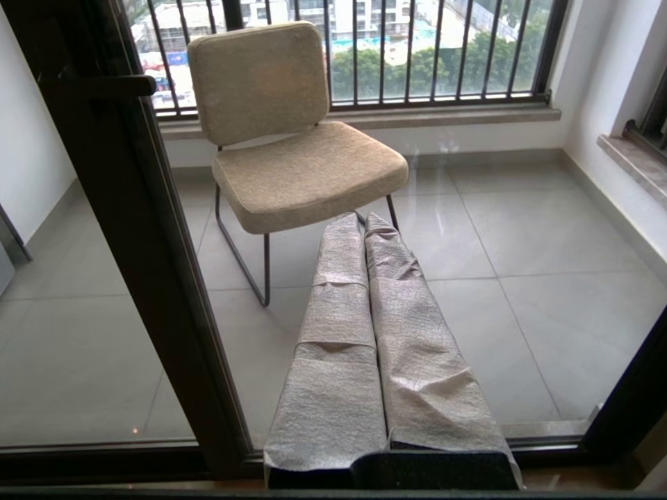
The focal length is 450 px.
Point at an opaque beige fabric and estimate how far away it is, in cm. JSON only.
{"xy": [296, 181], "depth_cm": 154.0}
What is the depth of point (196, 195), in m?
2.194
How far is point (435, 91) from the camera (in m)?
2.184
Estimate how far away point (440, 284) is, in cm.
169.2
